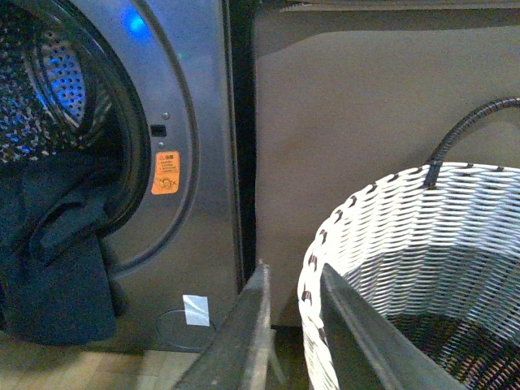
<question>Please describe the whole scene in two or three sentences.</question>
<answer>A dark metallic front-loading laundry machine stands at the left, with dark blue fabric hanging out of its round opening and an orange label on its front. A white woven basket with a dark handle is at the right, in front of grey panels. Part of a blurred gripper is visible at the bottom of the view.</answer>
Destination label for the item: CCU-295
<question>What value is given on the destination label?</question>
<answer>The destination label gives the value CCU-295.</answer>
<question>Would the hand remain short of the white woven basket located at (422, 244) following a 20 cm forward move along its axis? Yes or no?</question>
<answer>Yes.</answer>
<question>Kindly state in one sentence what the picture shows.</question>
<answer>The picture shows dark fabric hanging from the round opening of a laundry machine, with a white woven basket nearby.</answer>
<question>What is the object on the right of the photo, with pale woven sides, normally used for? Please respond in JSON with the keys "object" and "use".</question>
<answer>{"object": "woven basket", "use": "holding and carrying items such as laundry"}</answer>
